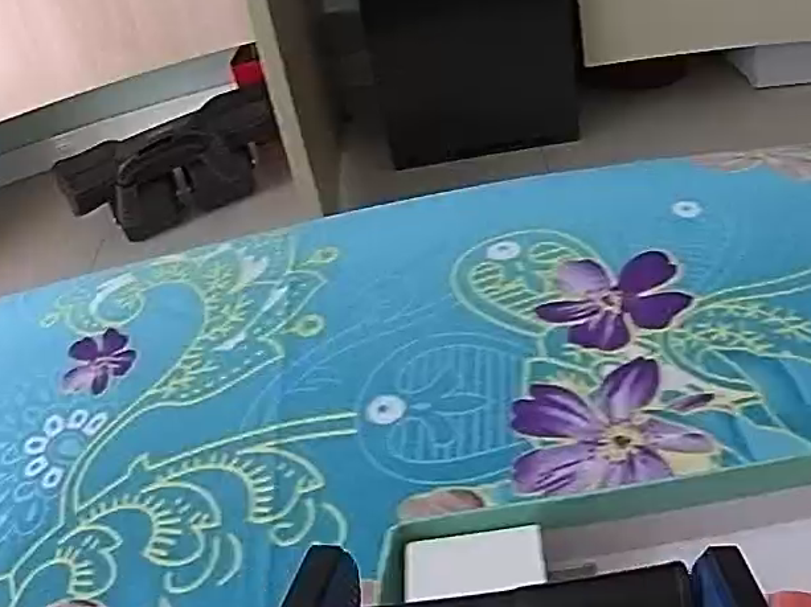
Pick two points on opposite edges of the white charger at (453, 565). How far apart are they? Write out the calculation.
Physical size ≈ 4.2 cm
Edges: (404, 572), (542, 554)
Size in pixels = sqrt((542 - 404)^2 + (572 - 554)^2) = 139 px
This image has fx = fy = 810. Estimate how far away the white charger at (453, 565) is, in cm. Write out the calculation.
Distance from the camera = focal length * physical size / size in pixels = 810 * 4.2 / 139 = 24.5 cm
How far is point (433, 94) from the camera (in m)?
1.234
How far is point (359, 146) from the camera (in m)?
1.375
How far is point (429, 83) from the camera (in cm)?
122.1
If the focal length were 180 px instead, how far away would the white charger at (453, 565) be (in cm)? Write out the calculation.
Distance from the camera = focal length * physical size / size in pixels = 180 * 4.2 / 139 = 5.4 cm
